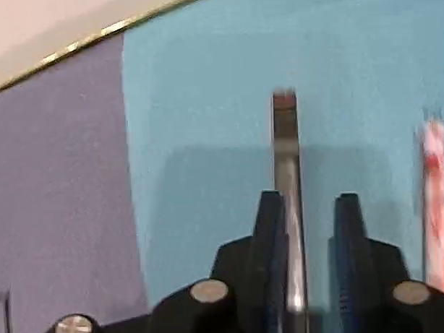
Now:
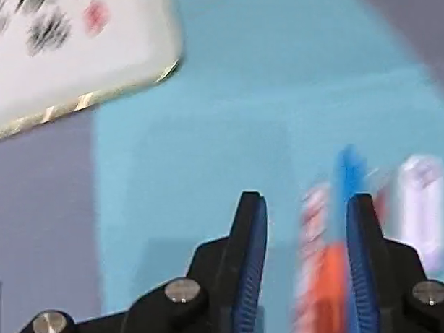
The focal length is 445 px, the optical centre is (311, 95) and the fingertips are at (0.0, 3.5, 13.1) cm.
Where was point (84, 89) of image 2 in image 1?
[110, 12]
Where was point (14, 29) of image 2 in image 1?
out of view
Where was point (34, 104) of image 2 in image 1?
[46, 36]
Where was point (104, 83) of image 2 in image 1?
[135, 2]
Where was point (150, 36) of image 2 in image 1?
out of view
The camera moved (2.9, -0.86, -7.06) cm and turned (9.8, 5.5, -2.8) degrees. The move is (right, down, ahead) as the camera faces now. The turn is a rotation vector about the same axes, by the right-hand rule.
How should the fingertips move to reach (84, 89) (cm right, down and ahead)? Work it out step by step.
In image 1: (110, 12)
Lens distortion: too large to triangulate
Depth by eye: about 28.3 cm
Right of the camera: about -15.9 cm
Down from the camera: about -0.4 cm
From the fingertips = (right, down, depth) - fingertips = (-15.9, -0.4, 28.3) - (0.0, 3.5, 13.1) = (-15.9, -3.9, 15.2) cm
Between the fingers? no
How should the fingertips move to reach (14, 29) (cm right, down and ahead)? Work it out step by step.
In image 1: out of view, so can't triangulate
Depth by eye: about 24.8 cm
Right of the camera: about -20.0 cm
Down from the camera: about -4.5 cm
From the fingertips = (right, down, depth) - fingertips = (-20.0, -4.5, 24.8) - (0.0, 3.5, 13.1) = (-20.0, -8.0, 11.7) cm
Between the fingers? no
